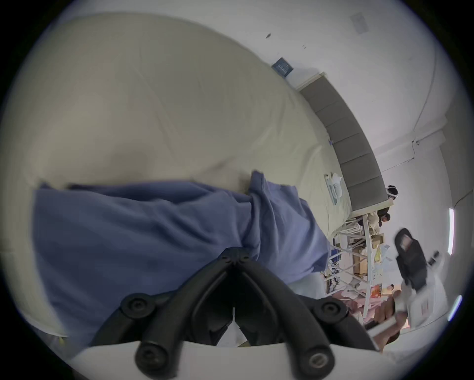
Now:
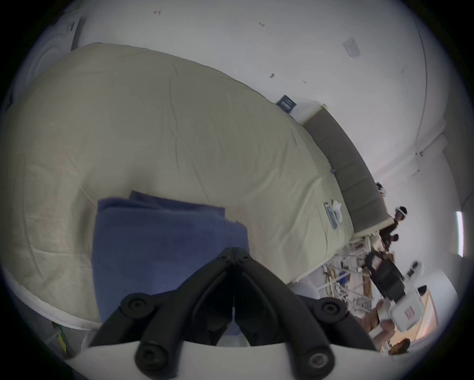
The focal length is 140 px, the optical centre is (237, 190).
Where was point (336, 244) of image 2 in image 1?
[336, 222]
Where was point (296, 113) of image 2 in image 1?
[293, 78]
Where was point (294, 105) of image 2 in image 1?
[291, 69]
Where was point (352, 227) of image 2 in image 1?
[350, 204]
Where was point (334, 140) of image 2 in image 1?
[334, 110]
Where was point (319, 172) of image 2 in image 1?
[319, 141]
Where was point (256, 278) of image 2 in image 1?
on the gripper
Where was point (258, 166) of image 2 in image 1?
[250, 118]
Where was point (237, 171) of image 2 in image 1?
[220, 119]
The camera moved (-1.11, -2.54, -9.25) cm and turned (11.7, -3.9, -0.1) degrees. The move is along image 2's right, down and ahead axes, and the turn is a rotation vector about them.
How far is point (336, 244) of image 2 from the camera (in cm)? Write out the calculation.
Match in image 1: (336, 222)
Lens distortion: too large to triangulate
Depth by eye ≈ 52.4 cm
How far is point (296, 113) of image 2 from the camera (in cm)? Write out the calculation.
Match in image 1: (293, 78)
Lens distortion: too large to triangulate
Depth by eye ≈ 118.6 cm
